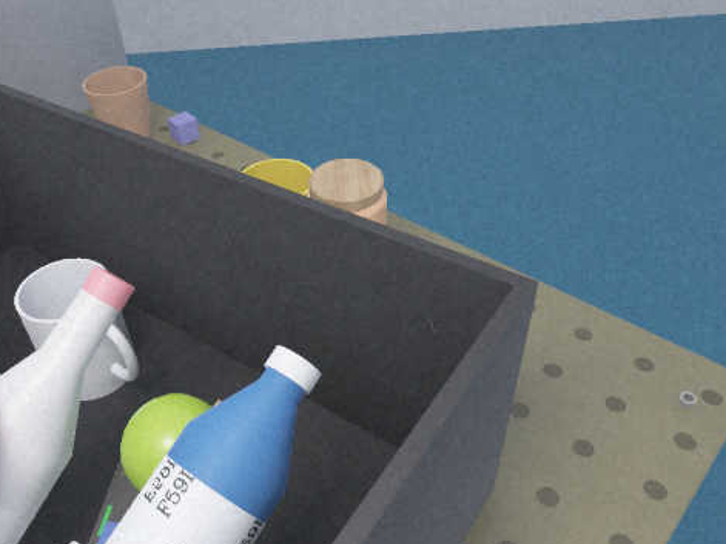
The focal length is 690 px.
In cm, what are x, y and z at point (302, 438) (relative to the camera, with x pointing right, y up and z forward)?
(-5.1, -14.0, 58.2)

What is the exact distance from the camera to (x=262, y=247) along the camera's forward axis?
0.516m

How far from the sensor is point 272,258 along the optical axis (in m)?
0.517

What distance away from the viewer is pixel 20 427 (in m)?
0.400

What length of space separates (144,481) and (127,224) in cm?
25.5

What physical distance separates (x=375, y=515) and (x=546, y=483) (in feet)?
0.985

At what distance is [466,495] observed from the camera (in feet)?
1.501

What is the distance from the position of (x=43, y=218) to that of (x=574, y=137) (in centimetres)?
196.3

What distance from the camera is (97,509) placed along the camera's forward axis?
0.531 meters

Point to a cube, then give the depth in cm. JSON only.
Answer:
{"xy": [184, 128], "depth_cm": 92.9}

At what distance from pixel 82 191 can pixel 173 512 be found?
38.5 centimetres

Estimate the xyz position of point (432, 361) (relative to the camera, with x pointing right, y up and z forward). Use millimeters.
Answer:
(47, -62, 484)

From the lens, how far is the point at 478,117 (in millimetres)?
2445

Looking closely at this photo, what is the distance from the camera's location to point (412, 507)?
0.341 meters

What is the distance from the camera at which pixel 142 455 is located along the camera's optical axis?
44.1cm
